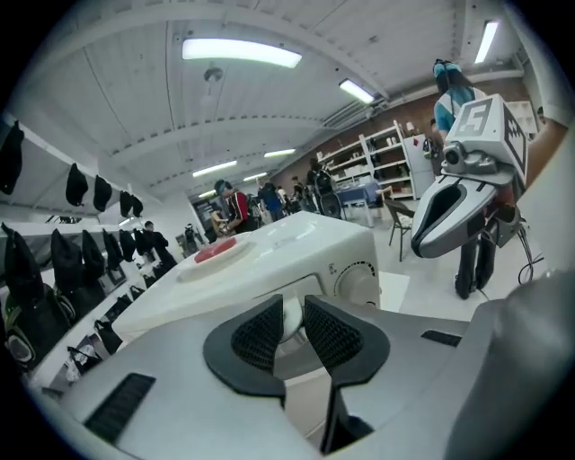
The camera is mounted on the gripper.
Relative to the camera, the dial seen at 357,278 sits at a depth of 0.13 m.
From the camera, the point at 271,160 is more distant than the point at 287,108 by 2.51 m.
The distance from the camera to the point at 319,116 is 3.20 m.
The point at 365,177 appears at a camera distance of 3.46 m.
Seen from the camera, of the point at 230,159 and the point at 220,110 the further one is the point at 230,159.
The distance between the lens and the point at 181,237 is 4.25 m.
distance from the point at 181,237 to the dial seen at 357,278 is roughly 5.84 m
